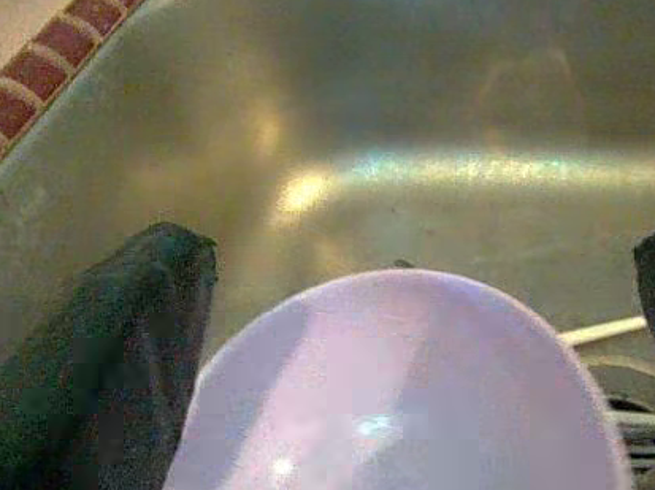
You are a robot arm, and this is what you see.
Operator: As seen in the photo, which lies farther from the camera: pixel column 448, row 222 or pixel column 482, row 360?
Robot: Pixel column 448, row 222.
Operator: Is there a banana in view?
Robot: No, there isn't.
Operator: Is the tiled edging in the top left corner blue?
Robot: No, the tiled edging there is reddish-brown.
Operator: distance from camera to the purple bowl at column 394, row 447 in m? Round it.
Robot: Roughly 0.22 meters.
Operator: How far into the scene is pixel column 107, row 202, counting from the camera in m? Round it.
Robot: Roughly 0.24 meters.
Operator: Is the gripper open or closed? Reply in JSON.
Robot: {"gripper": "open"}
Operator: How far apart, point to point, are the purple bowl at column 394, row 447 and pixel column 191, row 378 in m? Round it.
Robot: Roughly 0.14 meters.
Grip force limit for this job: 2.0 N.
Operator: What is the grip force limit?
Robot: 2.0 N
